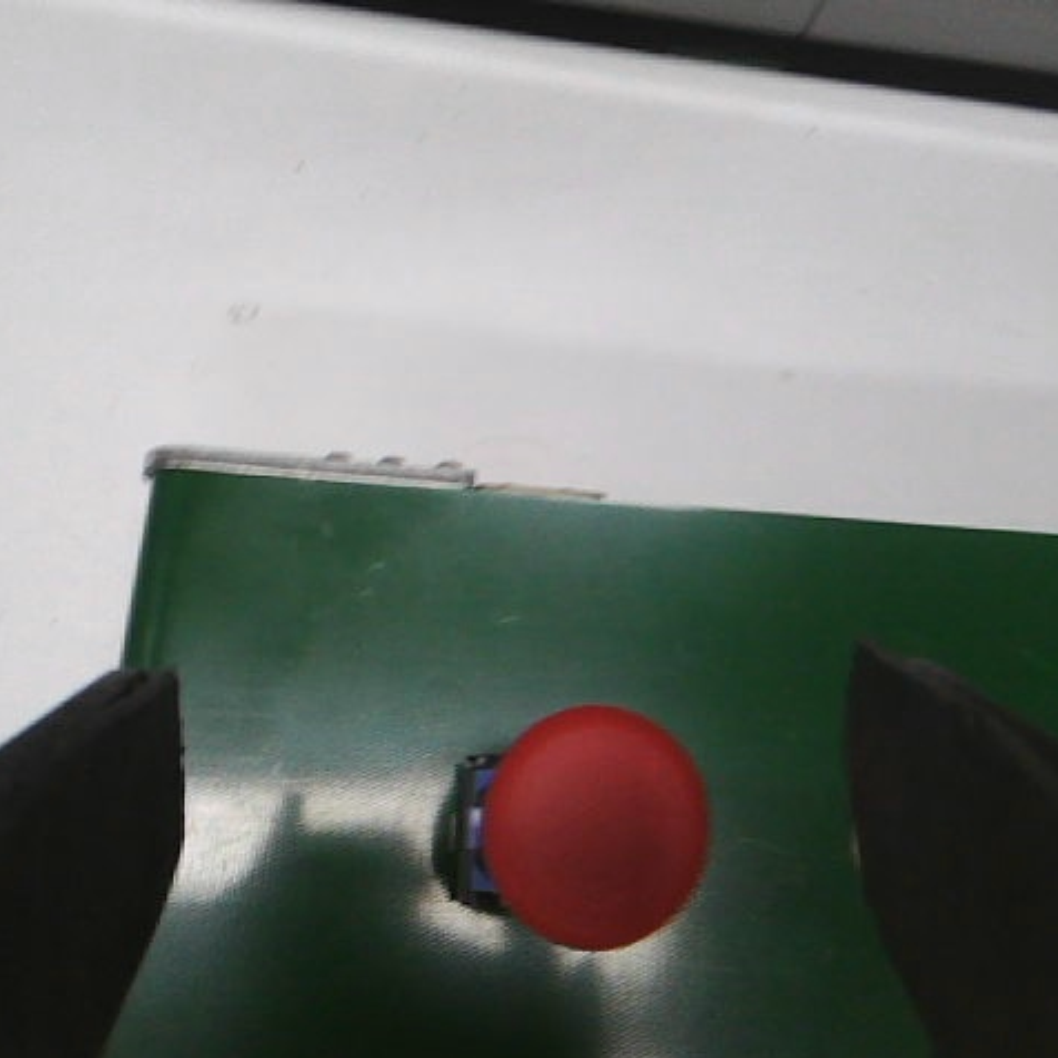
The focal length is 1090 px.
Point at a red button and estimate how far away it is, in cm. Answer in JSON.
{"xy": [596, 805], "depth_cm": 17.5}
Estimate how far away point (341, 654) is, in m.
0.25
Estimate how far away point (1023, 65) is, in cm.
40.0
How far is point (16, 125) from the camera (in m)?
0.35
